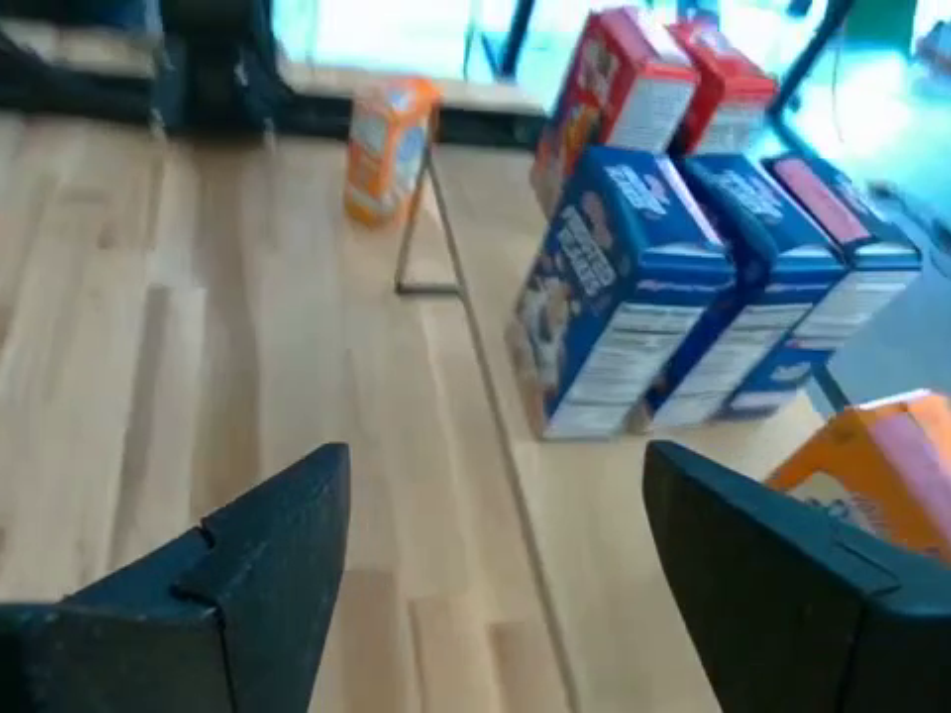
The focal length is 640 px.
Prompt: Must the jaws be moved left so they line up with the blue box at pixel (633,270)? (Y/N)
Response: N.

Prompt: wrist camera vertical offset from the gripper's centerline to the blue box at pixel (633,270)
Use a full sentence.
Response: Measured in the wrist cam image, the blue box at pixel (633,270)'s vertical distance from the end effector's aim line is 3 millimetres up.

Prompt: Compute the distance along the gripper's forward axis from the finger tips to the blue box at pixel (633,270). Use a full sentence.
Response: To be level with the blue box at pixel (633,270), the gripper must still advance 135 millimetres.

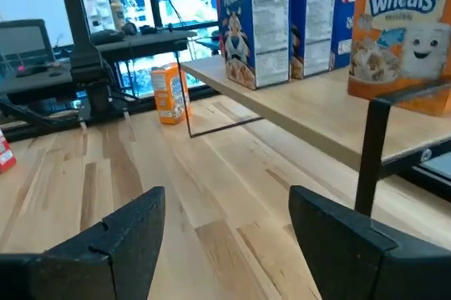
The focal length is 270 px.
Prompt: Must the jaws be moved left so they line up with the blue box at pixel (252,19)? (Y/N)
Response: N.

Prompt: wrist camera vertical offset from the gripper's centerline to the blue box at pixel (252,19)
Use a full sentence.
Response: Measured in the wrist cam image, the blue box at pixel (252,19)'s vertical distance from the end effector's aim line is 81 millimetres up.

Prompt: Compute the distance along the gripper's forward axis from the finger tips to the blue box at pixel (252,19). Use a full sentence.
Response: To be level with the blue box at pixel (252,19), the gripper must still advance 170 millimetres.

